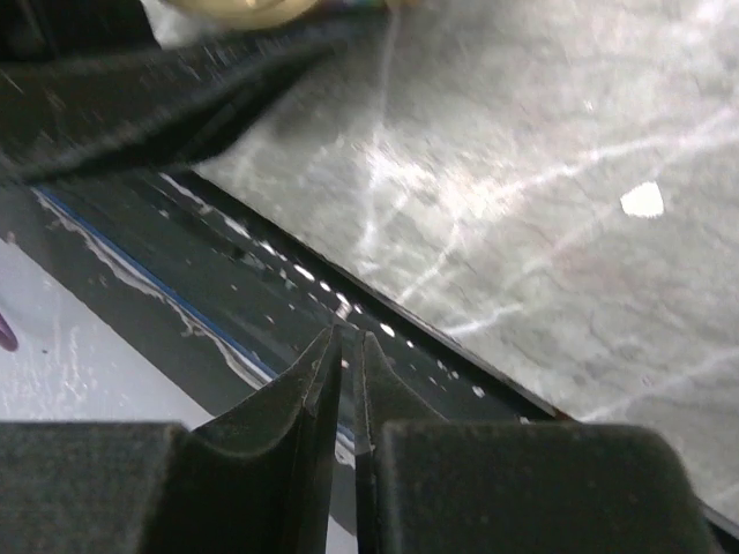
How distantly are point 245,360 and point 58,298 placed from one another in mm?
174

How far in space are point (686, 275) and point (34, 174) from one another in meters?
0.161

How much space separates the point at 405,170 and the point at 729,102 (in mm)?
91

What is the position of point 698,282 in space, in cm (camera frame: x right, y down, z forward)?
(8.9, 0.1, 13.6)

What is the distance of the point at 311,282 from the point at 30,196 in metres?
0.213

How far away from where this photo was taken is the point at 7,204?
0.325m

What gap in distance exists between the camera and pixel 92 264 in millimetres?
290

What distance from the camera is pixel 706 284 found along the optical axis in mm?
135

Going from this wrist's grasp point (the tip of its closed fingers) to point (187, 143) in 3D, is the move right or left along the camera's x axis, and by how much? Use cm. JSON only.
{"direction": "left", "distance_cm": 5.2}

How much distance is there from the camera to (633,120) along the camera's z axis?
5.19 inches

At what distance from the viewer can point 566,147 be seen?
0.143m

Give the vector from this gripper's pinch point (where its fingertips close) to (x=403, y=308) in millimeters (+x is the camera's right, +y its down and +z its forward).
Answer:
(20, -6, 41)

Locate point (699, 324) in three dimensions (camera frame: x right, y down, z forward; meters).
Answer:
(0.092, 0.013, 0.139)

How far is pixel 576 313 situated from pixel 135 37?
166mm

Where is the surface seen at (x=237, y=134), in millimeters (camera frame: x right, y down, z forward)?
(-48, -51, 179)

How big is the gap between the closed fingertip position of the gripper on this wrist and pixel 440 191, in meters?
0.059

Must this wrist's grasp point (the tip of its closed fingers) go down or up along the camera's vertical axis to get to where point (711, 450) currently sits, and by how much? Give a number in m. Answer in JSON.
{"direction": "down", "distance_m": 0.033}

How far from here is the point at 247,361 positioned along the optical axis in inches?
9.59

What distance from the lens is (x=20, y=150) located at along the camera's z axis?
0.099 metres

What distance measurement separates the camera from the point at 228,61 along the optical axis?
0.417ft

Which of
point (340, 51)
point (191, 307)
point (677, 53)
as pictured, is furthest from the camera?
point (191, 307)

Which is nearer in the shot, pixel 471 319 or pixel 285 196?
pixel 471 319

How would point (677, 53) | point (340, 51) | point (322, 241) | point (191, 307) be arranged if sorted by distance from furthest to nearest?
point (191, 307), point (322, 241), point (340, 51), point (677, 53)

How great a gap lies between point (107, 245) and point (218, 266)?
0.086m

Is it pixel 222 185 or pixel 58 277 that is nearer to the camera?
pixel 222 185

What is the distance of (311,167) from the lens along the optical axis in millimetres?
192

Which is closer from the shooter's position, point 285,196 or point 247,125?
point 247,125
